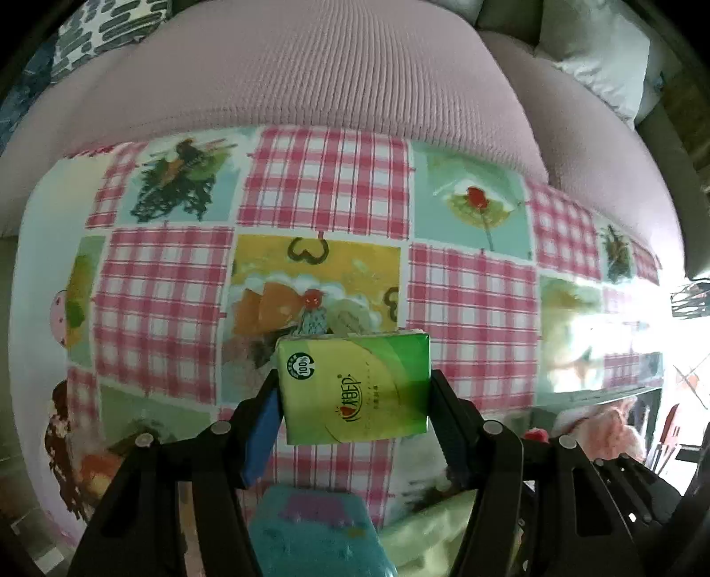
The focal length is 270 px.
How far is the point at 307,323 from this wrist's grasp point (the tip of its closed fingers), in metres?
0.06

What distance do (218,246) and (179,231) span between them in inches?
1.46

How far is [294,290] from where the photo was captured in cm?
17.4

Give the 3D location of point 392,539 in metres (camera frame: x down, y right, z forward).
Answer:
(0.178, 0.030, 0.149)

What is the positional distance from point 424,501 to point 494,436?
149 mm

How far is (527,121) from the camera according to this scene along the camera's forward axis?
10.61 inches

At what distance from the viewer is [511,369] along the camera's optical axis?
18.6 centimetres

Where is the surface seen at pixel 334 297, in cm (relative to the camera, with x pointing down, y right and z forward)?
(-0.5, -1.2, 17.6)

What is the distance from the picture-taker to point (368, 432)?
104mm

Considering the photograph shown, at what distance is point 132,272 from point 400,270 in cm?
20.3

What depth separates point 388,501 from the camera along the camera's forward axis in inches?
6.43

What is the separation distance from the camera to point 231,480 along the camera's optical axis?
2.25 inches

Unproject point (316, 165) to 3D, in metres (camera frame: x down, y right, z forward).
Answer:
(-0.105, -0.028, 0.185)

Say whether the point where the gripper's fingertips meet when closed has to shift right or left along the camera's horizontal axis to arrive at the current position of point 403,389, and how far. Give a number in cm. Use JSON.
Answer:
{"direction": "right", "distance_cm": 2.0}

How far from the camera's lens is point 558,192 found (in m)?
0.22

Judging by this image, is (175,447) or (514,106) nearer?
(175,447)

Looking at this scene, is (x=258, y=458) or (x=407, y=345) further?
(x=407, y=345)

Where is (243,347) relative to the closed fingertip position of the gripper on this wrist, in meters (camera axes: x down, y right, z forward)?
(-0.007, -0.070, 0.034)

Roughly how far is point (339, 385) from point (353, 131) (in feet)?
0.66

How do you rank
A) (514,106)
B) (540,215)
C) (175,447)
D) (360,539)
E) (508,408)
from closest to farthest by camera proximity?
(175,447)
(360,539)
(508,408)
(540,215)
(514,106)

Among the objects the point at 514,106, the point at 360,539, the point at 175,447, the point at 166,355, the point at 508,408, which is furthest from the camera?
the point at 514,106

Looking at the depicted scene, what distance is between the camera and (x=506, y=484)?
0.162 feet

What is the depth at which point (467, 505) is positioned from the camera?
14.9cm

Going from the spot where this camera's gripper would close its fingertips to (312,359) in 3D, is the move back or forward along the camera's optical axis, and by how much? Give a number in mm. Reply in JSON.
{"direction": "back", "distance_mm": 29}

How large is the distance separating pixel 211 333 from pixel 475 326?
18.5 cm

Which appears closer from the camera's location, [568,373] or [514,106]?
[568,373]

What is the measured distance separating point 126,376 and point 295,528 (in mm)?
162
